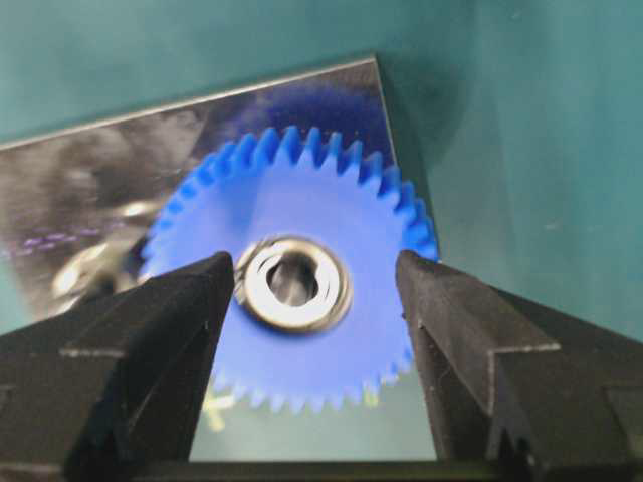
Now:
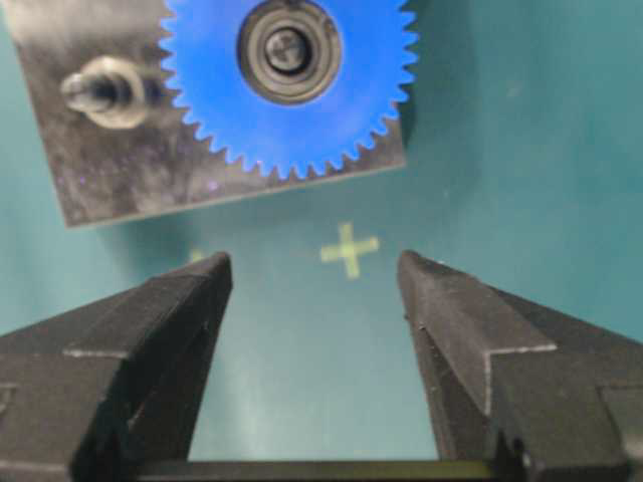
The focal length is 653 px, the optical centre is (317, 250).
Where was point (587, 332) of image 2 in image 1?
on the gripper
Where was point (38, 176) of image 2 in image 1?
[27, 314]
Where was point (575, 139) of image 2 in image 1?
[623, 274]
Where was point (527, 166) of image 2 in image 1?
[568, 302]
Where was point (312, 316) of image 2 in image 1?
[331, 440]
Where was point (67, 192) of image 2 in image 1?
hidden
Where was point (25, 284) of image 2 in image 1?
hidden
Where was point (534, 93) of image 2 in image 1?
[581, 229]
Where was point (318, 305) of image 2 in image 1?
[337, 431]
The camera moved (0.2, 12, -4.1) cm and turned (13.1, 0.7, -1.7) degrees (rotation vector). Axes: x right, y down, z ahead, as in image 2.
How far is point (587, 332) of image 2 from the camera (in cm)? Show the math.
Same point in image 1: it moves with the camera, so can't triangulate
Depth by eye ≈ 9.7 cm
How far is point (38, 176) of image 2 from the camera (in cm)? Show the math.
Same point in image 1: (27, 314)
Lens distortion: small
Without the rotation = (27, 314) rotated by (-13.1, -0.7, 1.7) degrees = (-1, 462)
Disparity in y = 462 − 176 = 286 px
Pixels from centre = 462 − 250 = 212 px
Depth = (focal length × move down − pixels from centre × move ahead) / disparity = (653 × 12 − 212 × (-4.1)) / 286 = (7836 − (-869.2)) / 286 = 8705.2 / 286 = 30.4 cm
